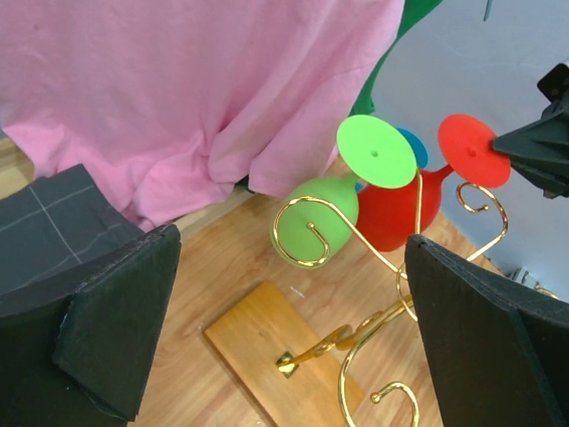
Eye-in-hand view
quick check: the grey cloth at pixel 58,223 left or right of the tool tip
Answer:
Left.
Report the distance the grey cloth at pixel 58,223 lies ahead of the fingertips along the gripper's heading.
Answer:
19.2 cm.
